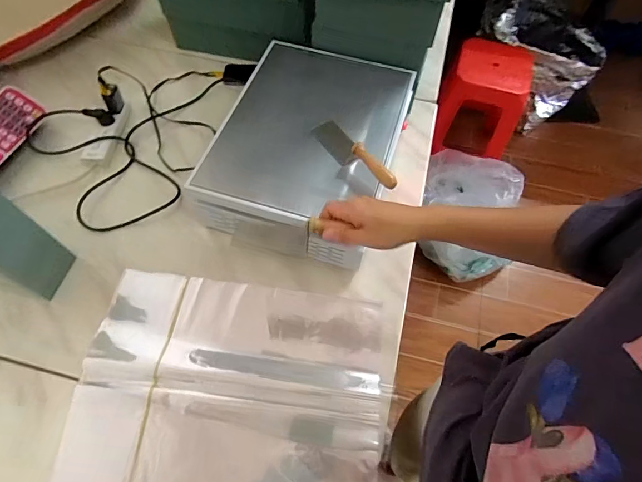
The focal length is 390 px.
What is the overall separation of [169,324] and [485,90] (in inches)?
53.85

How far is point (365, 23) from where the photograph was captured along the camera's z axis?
2.372ft

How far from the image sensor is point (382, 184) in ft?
2.037

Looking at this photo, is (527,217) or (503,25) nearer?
(527,217)

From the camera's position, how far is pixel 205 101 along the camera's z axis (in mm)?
920

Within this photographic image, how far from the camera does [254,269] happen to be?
715mm

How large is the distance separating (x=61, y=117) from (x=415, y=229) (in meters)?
0.816

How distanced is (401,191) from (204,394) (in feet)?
1.765

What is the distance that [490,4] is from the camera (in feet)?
5.507

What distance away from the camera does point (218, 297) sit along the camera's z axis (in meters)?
0.693

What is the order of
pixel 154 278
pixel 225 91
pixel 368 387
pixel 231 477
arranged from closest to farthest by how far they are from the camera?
1. pixel 231 477
2. pixel 368 387
3. pixel 154 278
4. pixel 225 91

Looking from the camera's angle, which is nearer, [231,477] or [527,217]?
[527,217]

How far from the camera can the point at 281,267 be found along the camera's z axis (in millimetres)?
714

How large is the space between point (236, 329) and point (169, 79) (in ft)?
2.140

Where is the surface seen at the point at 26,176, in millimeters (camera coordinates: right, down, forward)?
(-598, -131, 788)

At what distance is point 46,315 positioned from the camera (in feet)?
2.191

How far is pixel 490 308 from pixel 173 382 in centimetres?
122.3

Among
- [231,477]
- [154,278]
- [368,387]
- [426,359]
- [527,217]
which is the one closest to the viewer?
[527,217]

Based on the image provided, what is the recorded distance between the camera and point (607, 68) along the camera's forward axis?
226.9 centimetres

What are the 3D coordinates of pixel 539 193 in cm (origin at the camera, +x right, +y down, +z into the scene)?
(101.4, -22.1, 180.0)

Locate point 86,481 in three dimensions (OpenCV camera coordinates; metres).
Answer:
(-0.348, 0.357, 0.575)

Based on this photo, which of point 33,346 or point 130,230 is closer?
point 33,346

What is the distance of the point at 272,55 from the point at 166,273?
0.487 meters
